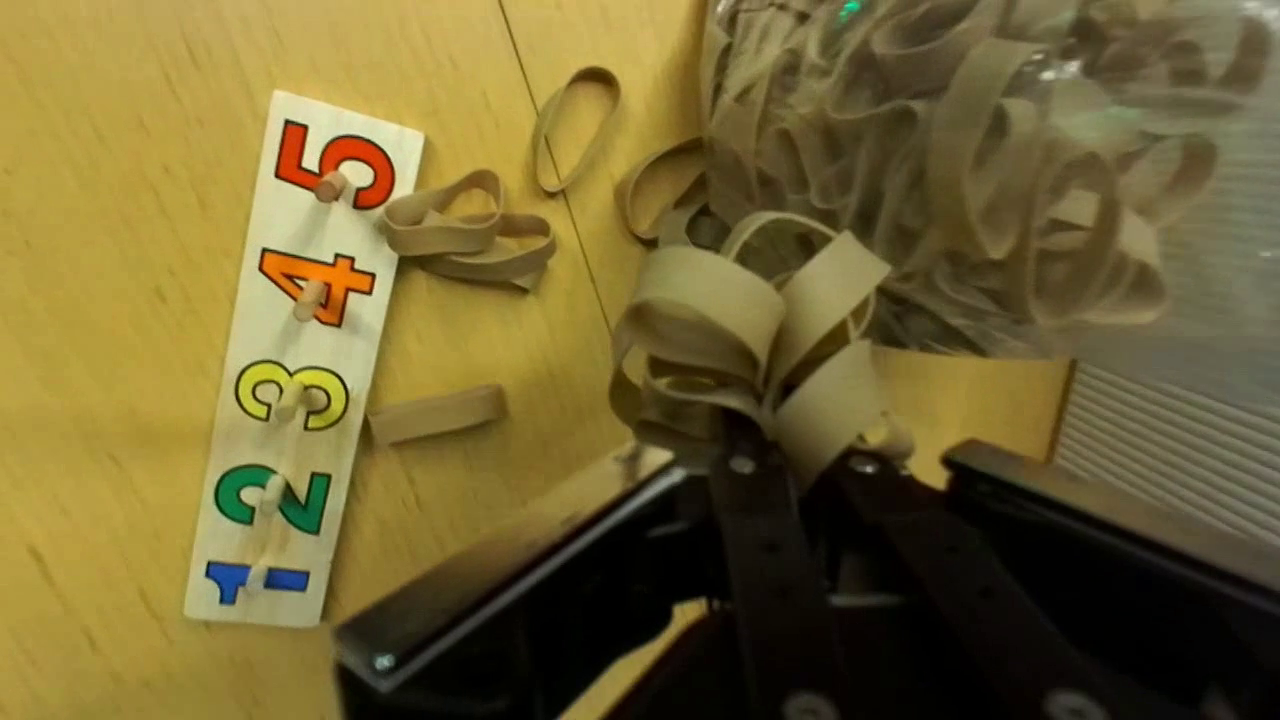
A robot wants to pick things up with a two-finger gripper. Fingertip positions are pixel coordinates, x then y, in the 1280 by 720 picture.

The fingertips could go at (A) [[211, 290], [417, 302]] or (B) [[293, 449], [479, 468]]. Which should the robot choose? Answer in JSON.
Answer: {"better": "A", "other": "finger_hits_object"}

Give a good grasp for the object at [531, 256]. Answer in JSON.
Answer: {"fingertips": [[192, 365], [395, 401]]}

